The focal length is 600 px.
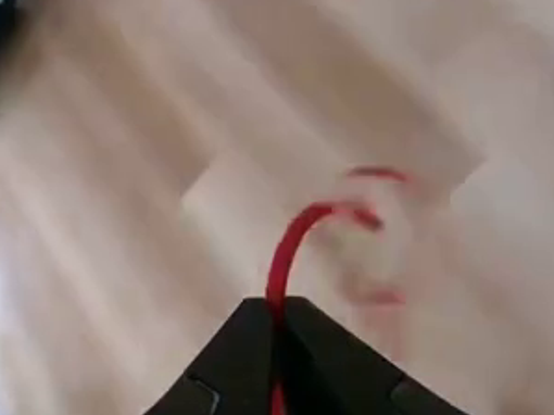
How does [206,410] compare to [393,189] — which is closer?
[206,410]

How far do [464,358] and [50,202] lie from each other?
0.901ft

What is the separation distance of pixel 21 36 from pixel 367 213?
279 mm

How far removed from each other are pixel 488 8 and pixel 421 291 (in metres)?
0.127

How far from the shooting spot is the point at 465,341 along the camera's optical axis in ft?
0.887

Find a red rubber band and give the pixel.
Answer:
[289,245]

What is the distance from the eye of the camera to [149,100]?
1.163 ft

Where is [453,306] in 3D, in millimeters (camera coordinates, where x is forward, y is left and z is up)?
(273, -78, -44)

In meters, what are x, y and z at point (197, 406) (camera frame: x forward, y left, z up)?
(0.065, 0.009, -0.022)

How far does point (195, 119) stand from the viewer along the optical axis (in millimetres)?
339

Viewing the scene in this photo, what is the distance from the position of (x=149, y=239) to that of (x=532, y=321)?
20.9 centimetres

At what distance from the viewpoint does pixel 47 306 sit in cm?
39.6

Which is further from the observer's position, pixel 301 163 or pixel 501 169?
pixel 301 163

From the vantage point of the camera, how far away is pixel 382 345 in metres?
0.288

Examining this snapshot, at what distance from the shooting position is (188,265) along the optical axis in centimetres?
34.1

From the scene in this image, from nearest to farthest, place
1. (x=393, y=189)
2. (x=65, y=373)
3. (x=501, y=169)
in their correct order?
(x=501, y=169) → (x=393, y=189) → (x=65, y=373)

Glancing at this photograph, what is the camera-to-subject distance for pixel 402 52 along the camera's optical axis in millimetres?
284

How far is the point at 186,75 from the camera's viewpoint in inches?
13.46
